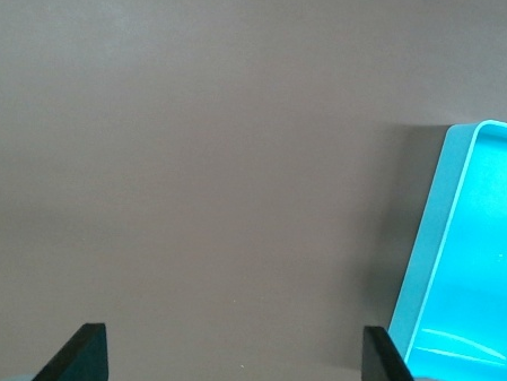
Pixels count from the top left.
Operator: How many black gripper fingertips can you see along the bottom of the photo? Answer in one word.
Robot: Two
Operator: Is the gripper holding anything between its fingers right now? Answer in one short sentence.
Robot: No, there is nothing between its fingers.
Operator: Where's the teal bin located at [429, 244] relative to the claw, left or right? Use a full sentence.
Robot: To bring the tool in line with the teal bin located at [429, 244], nudge it right.
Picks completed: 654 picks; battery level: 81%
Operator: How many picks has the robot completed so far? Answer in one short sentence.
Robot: The robot has completed 654 picks.
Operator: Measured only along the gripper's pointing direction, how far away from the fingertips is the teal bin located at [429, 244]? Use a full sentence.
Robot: The approach-axis offset between the TCP and the teal bin located at [429, 244] is 0.316 m.
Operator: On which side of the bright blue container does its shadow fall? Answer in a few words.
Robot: On its left side
